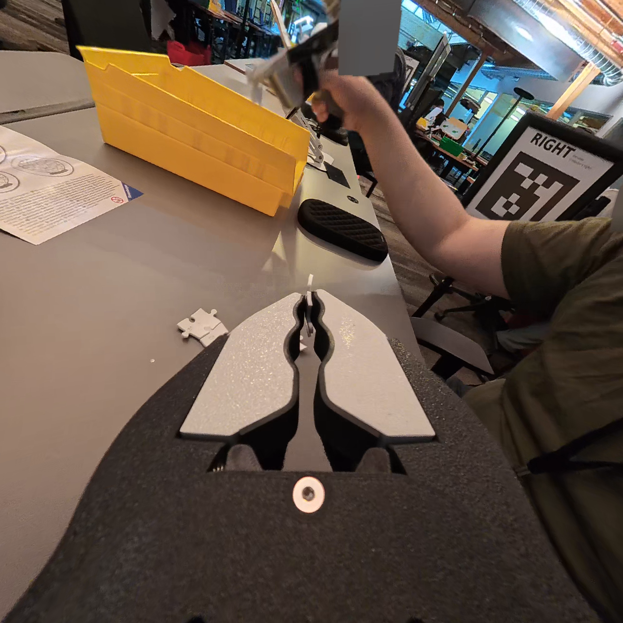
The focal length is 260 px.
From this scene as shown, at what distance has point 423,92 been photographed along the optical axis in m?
1.457

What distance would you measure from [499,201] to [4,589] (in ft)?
3.090

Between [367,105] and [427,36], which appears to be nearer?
[367,105]

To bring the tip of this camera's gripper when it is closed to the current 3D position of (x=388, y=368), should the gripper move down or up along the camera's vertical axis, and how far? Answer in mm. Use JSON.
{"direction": "down", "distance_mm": 26}

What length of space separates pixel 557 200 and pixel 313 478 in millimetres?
825

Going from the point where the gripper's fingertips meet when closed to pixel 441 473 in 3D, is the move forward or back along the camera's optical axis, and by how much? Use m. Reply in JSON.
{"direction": "back", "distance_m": 0.087}

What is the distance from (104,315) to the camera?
21.2 cm

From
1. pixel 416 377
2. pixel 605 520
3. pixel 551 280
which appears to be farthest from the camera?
pixel 551 280

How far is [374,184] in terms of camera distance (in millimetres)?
1890

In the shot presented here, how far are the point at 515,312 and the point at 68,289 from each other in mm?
2415

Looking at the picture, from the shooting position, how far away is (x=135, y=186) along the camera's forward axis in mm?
343

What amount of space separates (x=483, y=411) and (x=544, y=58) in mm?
7202

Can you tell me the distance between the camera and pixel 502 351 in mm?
1859

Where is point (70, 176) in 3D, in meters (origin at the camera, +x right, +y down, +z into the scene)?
(-0.277, -0.156, 0.301)

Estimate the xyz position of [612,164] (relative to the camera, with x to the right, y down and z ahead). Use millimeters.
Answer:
(592, -291, 515)

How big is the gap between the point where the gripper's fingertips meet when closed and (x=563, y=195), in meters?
0.755

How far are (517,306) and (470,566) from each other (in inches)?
20.01

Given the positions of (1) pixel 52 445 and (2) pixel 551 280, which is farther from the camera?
(2) pixel 551 280

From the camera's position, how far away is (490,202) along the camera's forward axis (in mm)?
701

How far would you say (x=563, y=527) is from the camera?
27.7 cm

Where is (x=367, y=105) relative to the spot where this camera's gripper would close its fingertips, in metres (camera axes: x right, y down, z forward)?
(0.087, -0.307, 0.257)

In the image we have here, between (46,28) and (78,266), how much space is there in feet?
15.142

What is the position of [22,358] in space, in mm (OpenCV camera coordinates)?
(-189, 31, 171)

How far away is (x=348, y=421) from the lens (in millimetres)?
67

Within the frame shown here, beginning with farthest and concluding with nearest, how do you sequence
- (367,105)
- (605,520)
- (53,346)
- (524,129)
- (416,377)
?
(524,129) > (367,105) > (605,520) > (53,346) > (416,377)

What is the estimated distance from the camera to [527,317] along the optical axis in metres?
1.811
